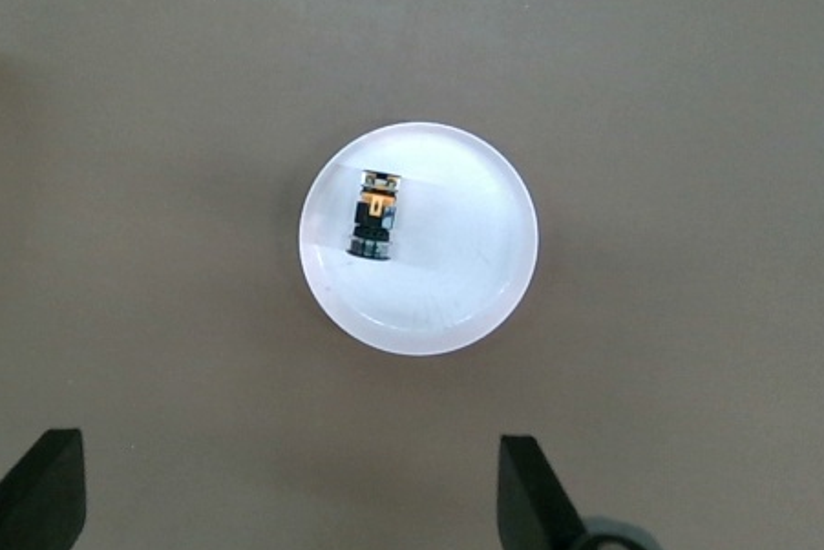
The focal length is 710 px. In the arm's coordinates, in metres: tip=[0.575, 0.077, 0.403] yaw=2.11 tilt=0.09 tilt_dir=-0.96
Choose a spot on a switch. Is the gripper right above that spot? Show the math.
Switch: pixel (377, 214)
Where the gripper would land: (370, 212)
Offset right in the picture ≈ 0.005 m
Offset up in the picture ≈ -0.002 m
Picture right, in the arm's axes = (cos(yaw), sin(yaw)) = (cos(2.11), sin(2.11)) = (-0.513, 0.858)
Picture up, in the arm's axes = (-sin(yaw), cos(yaw)) = (-0.858, -0.513)
Move = offset right * picture right + offset up * picture up = 0.005 * (-0.513, 0.858) + (-0.002) * (-0.858, -0.513) = (-0.001, 0.005) m
New position = tip + move = (0.575, 0.077) + (-0.001, 0.005) = (0.574, 0.082) m
Length of the move = sqrt((-0.001)^2 + 0.005^2) = 0.005 m
Lined up (within 0.02 m)? 0.005 < 0.02, so yes
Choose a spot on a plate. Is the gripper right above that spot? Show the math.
Plate: pixel (459, 284)
Where the gripper would land: (370, 212)
Offset right in the picture ≈ 0.069 m
Offset up in the picture ≈ -0.061 m
Picture right, in the arm's axes = (cos(yaw), sin(yaw)) = (cos(2.11), sin(2.11)) = (-0.513, 0.858)
Picture up, in the arm's axes = (-sin(yaw), cos(yaw)) = (-0.858, -0.513)
Move = offset right * picture right + offset up * picture up = 0.069 * (-0.513, 0.858) + (-0.061) * (-0.858, -0.513) = (0.017, 0.090) m
New position = tip + move = (0.575, 0.077) + (0.017, 0.090) = (0.592, 0.167) m
Length of the move = sqrt(0.017^2 + 0.090^2) = 0.092 m
Lined up (within 0.02 m)? 0.092 >= 0.02, so no
